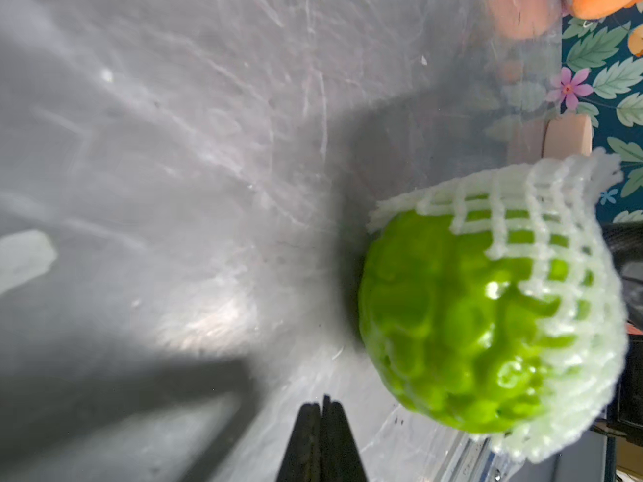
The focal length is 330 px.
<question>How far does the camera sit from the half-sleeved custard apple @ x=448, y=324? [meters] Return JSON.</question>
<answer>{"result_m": 0.091}</answer>
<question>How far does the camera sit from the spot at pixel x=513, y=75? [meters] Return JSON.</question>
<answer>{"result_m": 0.292}</answer>
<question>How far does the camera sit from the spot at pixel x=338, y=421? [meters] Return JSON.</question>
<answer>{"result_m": 0.082}</answer>
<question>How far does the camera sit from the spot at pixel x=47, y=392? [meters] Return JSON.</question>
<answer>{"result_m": 0.065}</answer>
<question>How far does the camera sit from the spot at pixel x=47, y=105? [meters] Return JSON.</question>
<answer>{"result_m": 0.062}</answer>
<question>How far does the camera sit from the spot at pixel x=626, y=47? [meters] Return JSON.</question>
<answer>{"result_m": 0.478}</answer>
